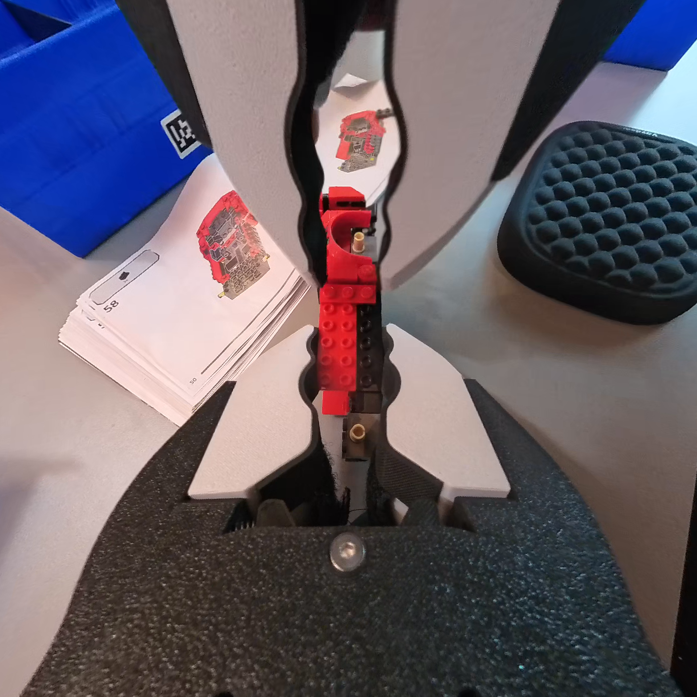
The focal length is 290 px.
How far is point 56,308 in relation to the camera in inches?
8.24

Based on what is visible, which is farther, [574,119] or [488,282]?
[574,119]

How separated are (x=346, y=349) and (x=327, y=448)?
6.7cm

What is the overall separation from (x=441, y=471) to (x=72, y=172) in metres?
0.282

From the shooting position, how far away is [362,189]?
24.6 cm

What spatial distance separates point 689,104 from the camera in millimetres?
277

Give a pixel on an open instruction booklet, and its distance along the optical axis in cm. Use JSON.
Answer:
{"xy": [170, 320], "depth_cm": 20.0}

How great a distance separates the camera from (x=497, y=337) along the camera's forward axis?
184 mm

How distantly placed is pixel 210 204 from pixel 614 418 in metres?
0.301

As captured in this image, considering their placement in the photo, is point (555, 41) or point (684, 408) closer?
point (555, 41)

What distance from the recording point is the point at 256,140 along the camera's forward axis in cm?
7.2

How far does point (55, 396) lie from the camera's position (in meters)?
0.181

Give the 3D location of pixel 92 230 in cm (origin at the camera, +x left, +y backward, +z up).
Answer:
(19.6, -22.4, 9.0)

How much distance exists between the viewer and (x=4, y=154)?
0.543ft

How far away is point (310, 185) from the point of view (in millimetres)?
84

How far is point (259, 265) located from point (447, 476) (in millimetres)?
190

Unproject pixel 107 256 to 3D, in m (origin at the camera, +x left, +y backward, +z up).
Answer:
(0.189, -0.229, 0.073)

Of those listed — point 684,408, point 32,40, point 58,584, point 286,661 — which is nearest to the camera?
point 286,661

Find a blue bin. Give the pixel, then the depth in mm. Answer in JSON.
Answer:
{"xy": [75, 132], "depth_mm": 185}
